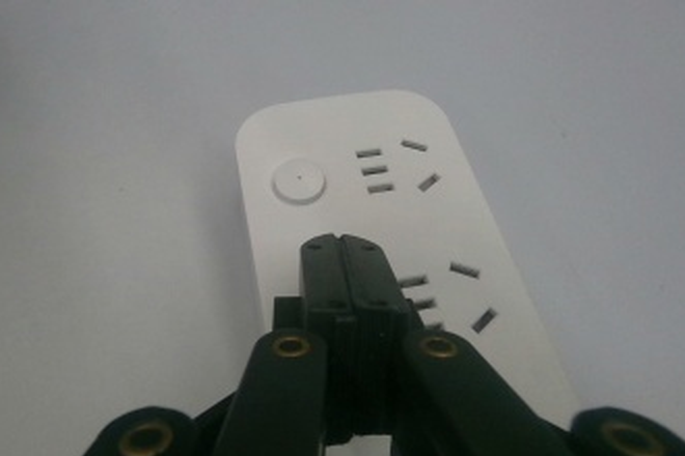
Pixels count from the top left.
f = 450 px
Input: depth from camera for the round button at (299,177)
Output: 12.9 centimeters.
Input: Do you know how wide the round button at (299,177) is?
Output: 1.5 centimeters.
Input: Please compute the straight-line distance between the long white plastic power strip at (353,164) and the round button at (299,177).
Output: 1.7 centimeters.
